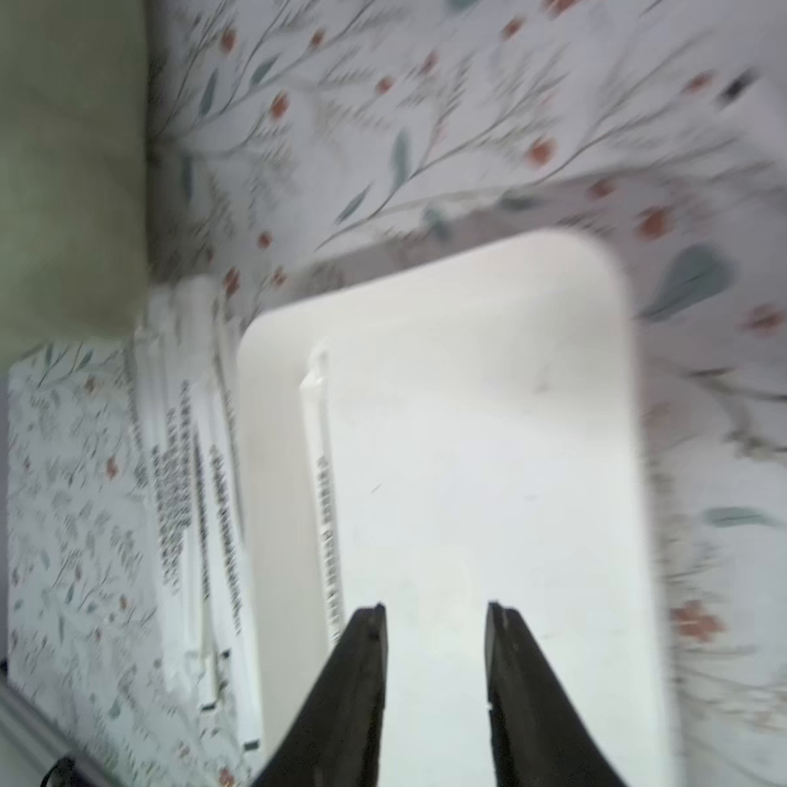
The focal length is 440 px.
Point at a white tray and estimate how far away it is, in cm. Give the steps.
Pixel: (481, 370)
Endpoints: (246, 538), (645, 504)
Size in pixels = √((645 − 246)² + (538 − 504)²) = 400 px
Real size ≈ 18.7 cm
Distance = focal length × real size ÷ size in pixels = 440 × 18.7 ÷ 400 = 20.6 cm
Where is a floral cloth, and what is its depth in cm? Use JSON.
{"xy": [371, 135], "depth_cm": 23.5}
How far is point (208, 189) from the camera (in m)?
0.306
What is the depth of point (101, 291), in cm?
23.0
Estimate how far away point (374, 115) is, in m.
0.233
